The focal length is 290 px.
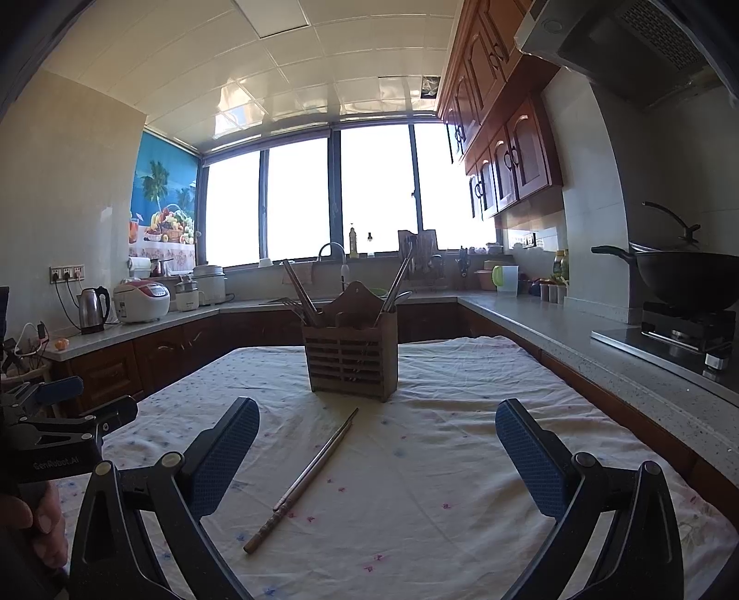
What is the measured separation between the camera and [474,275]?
1830mm

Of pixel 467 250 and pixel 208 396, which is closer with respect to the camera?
pixel 208 396

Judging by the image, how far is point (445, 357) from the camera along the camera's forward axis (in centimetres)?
61.4

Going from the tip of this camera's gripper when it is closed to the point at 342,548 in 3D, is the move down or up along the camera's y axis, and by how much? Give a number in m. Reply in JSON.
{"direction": "down", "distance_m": 0.137}

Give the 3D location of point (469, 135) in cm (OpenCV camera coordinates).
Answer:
(54.6, -105.9, 135.4)

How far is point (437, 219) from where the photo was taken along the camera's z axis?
6.968 ft

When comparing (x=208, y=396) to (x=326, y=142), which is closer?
(x=208, y=396)

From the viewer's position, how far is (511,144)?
1.049 metres

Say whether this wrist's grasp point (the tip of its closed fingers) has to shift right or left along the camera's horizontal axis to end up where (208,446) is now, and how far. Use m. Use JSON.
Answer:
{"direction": "left", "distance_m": 0.052}

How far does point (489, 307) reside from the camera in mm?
995

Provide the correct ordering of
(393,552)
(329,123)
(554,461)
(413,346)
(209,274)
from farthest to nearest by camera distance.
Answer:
(329,123), (209,274), (413,346), (393,552), (554,461)

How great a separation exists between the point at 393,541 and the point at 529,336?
1.864 ft

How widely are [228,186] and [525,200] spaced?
2432 millimetres

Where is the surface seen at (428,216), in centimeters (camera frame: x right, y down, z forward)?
(42.2, -79.8, 213.0)

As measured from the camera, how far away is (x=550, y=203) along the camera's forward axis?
107.0 cm

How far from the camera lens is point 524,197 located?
1.055 meters

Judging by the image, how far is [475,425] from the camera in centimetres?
32.7

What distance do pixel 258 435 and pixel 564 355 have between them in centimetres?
52.0

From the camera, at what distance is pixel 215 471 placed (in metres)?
0.067

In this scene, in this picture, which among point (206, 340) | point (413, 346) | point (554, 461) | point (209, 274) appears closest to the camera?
point (554, 461)

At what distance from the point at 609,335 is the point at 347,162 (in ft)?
7.408

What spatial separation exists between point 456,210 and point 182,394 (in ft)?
7.153

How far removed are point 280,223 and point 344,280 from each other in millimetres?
884

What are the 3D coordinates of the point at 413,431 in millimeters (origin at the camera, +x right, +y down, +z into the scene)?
(48, 143, 334)

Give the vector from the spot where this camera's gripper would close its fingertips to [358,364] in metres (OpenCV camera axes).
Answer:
(-0.027, 0.038, 0.308)

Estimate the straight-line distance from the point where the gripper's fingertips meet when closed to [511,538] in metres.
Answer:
0.167

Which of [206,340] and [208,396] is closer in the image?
[208,396]
